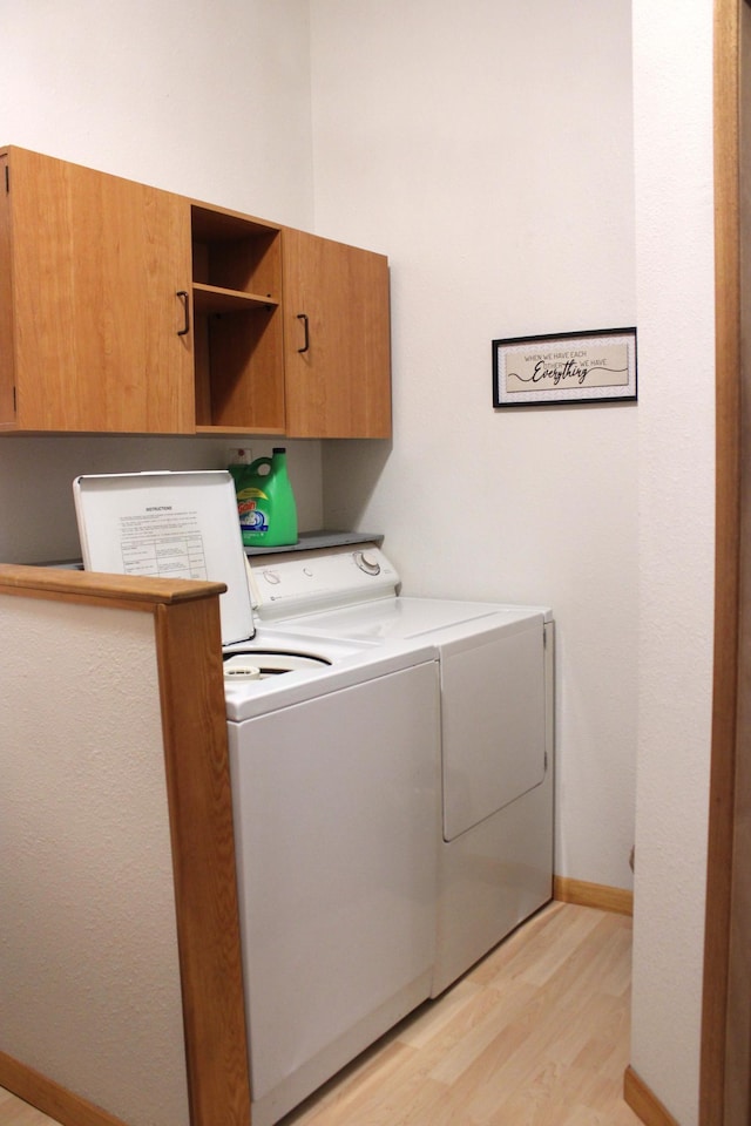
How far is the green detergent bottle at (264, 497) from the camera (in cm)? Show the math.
Edges: (273, 448), (292, 546)
Physical size ≈ 28.3 cm
Size in the image = √((292 − 273)² + (546 − 448)²) = 100 px
Focal length ≈ 970 px
Distance from the camera = focal length × physical size / size in the image = 970 × 28.3 / 100 = 274.5 cm
